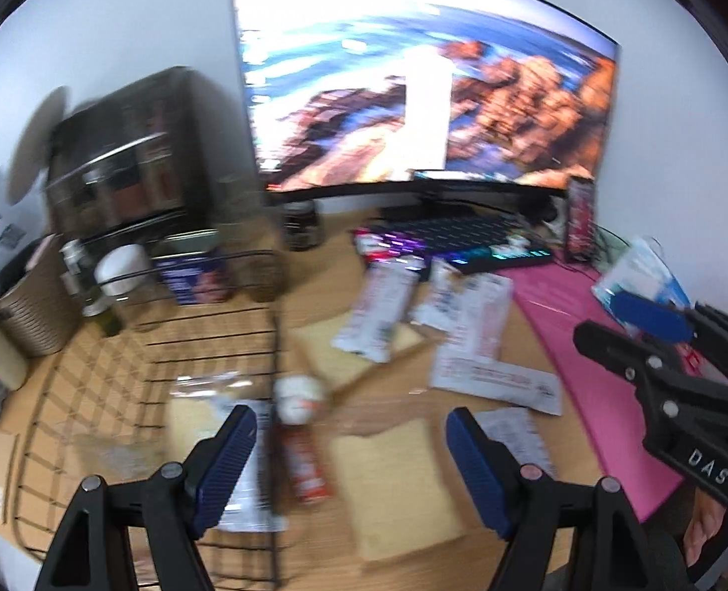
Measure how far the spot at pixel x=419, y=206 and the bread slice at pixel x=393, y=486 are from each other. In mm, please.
494

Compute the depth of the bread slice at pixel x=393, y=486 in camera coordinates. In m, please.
0.199

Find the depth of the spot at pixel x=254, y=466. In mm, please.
179

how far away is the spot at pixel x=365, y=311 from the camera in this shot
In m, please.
0.314

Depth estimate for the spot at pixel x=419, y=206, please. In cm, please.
56.9

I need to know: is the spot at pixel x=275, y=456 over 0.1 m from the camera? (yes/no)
yes

